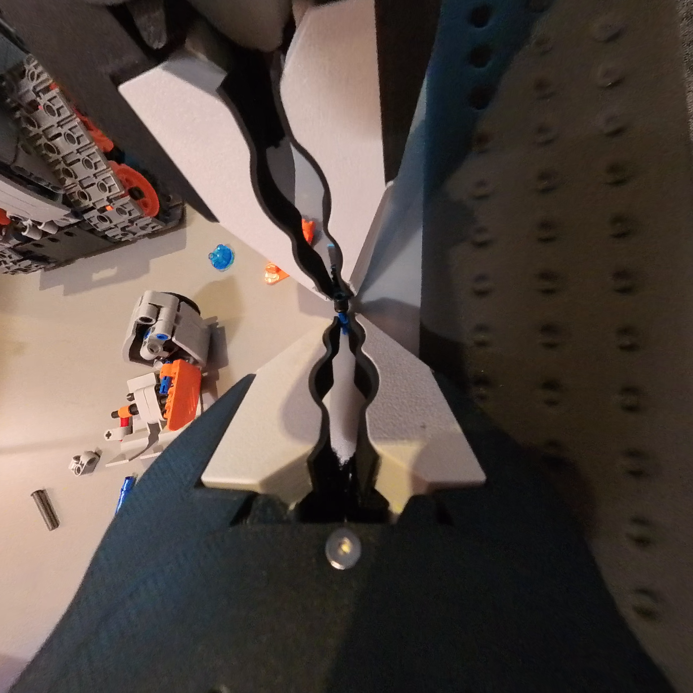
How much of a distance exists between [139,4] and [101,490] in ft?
0.810

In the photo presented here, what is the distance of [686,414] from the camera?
98 mm

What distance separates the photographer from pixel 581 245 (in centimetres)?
11.3

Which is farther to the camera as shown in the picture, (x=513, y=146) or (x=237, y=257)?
(x=237, y=257)

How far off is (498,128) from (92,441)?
304 millimetres

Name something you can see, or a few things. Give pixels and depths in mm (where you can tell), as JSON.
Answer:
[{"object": "tiny blue pin", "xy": [343, 325]}, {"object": "black axle tube", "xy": [45, 510], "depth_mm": 202}]

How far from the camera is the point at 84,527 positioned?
195 millimetres

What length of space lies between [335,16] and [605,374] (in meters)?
0.133

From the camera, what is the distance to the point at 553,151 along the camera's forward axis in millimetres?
120

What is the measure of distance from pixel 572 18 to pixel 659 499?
0.193 m

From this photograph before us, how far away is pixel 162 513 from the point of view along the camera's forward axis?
0.190ft

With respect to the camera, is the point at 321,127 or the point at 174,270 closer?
the point at 321,127

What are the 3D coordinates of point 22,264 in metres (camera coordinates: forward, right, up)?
(0.215, -0.240, 0.061)

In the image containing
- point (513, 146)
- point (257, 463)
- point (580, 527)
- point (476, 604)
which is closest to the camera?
point (476, 604)

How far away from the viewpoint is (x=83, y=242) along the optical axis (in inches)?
7.91

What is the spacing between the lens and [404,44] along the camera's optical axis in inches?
2.58

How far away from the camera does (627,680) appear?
38 mm

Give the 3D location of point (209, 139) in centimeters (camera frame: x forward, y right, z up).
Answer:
(8.1, -3.8, 5.8)
